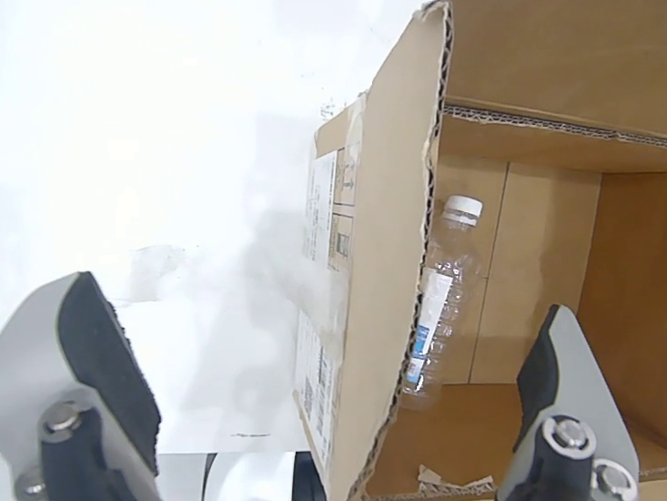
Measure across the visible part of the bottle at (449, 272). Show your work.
Physical size ~ 18.1 cm
Edges: (425, 407), (464, 195)
Apparent size = sqrt((464 - 425)**2 + (407 - 195)**2) = 216 px
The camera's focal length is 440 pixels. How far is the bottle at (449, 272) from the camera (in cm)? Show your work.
Depth = focal length * physical size / apparent size = 440 * 18.1 / 216 = 36.9 cm
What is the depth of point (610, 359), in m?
0.415
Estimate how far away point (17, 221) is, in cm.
32.6
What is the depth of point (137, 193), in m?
0.342
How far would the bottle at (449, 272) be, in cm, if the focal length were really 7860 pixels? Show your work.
Depth = focal length * physical size / apparent size = 7860 * 18.1 / 216 = 658.6 cm
